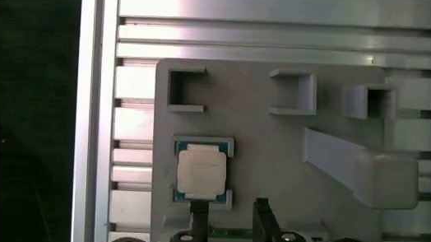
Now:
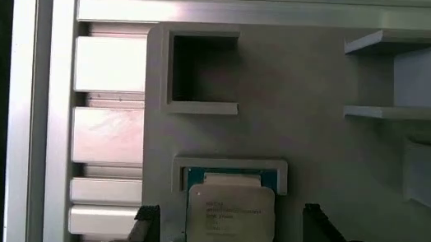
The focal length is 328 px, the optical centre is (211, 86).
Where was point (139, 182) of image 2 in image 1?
[151, 151]
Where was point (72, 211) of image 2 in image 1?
[113, 168]
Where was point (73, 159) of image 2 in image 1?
[114, 138]
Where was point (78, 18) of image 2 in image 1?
[117, 55]
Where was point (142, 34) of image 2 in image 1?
[153, 65]
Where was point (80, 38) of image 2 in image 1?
[118, 67]
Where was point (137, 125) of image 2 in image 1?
[150, 118]
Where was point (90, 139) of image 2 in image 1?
[123, 126]
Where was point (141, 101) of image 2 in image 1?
[152, 104]
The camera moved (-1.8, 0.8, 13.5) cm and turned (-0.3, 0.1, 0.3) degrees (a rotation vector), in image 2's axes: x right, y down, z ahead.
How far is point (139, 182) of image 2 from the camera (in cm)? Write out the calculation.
Match in image 1: (151, 151)
Lens distortion: small
Corrected for the turn = (151, 151) rotated by (0.3, -0.1, -0.3) degrees = (151, 150)
Parallax in y = 150 - 182 = -32 px
Pixels from centre = 150 - 86 = 64 px
Depth = (focal length * move down - pixels from centre * move ahead) / parallax = (328 * 0.8 - 64 * 13.5) / (-32) = (262.4 - 864) / (-32) = -601.6 / (-32) = 18.8 cm
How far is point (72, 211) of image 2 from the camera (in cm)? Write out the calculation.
Match in image 1: (113, 168)
Lens distortion: small
Corrected for the turn = (113, 168) rotated by (0.3, -0.1, -0.3) degrees = (113, 167)
Parallax in y = 167 - 211 = -44 px
Pixels from centre = 167 - 86 = 81 px
Depth = (focal length * move down - pixels from centre * move ahead) / parallax = (328 * 0.8 - 81 * 13.5) / (-44) = (262.4 - 1093.5) / (-44) = -831.1 / (-44) = 18.9 cm
